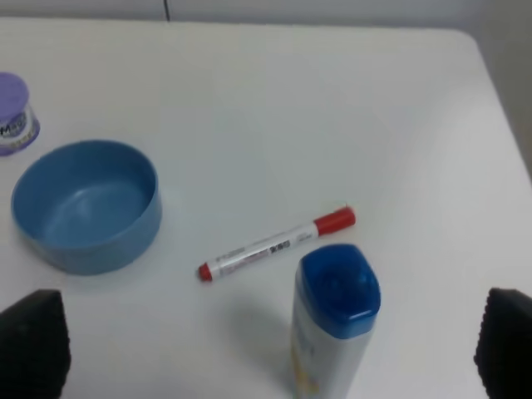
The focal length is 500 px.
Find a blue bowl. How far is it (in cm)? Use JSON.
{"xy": [84, 204], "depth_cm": 44.2}
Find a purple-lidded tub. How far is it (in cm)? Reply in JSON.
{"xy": [15, 112], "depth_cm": 45.8}
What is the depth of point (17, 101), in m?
0.465
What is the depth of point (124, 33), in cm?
62.3
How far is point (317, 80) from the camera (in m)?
0.566
